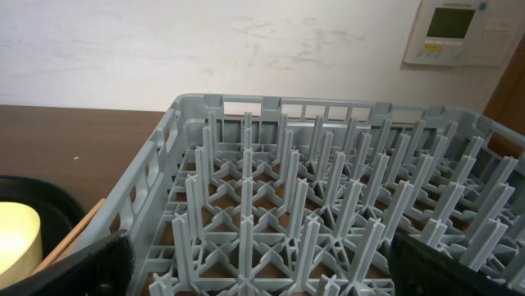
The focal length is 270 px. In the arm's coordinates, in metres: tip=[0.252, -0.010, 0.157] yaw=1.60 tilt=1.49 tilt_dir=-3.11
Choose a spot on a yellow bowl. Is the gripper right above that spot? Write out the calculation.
Yellow bowl: at (20, 241)
Going straight down, the gripper lands: below the image
Gap right in the image ≈ -0.212 m
Gap up in the image ≈ 0.099 m
Image right, in the arm's axes = (cos(yaw), sin(yaw)) = (cos(1.60), sin(1.60)) = (-0.029, 1.000)
Image up, in the arm's axes = (-sin(yaw), cos(yaw)) = (-1.000, -0.029)
Move = gap right × image right + gap up × image up = -0.212 × (-0.029, 1.000) + 0.099 × (-1.000, -0.029) = (-0.093, -0.215) m
Target = tip + move = (0.252, -0.010) + (-0.093, -0.215) = (0.159, -0.225) m
Distance to move = √((-0.093)² + (-0.215)²) = 0.234 m
Lined up (within 0.02 m)? 0.234 ≥ 0.02, so no
